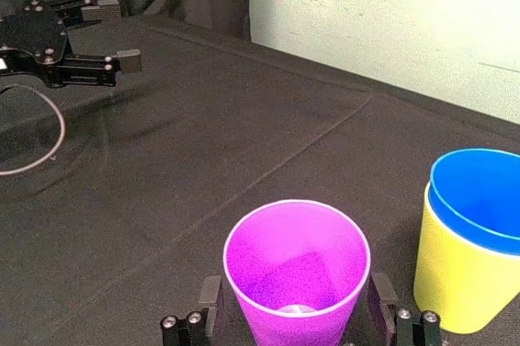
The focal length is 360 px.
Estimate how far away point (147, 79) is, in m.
0.51
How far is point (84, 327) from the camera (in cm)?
22.3
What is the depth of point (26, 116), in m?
0.44
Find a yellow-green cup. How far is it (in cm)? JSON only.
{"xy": [474, 267], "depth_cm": 16.3}
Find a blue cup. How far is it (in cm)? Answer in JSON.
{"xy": [499, 198], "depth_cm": 19.8}
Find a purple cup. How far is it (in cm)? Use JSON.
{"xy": [299, 258], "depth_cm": 20.4}
